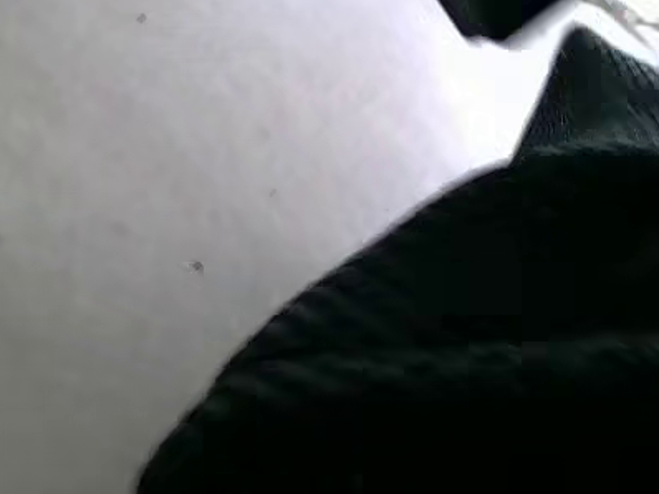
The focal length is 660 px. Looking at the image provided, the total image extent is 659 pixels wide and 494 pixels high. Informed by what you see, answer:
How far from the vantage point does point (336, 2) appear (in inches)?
8.62

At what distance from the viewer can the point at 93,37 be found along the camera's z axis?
0.507 ft

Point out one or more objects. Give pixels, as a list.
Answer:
- black cloth (529, 438)

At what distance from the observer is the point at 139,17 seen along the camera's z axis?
6.57 inches

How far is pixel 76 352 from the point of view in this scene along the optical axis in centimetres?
9.6

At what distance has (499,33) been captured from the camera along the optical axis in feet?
0.259

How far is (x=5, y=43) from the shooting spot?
5.55 inches

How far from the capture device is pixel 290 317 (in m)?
0.067

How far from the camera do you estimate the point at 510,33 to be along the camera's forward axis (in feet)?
0.259
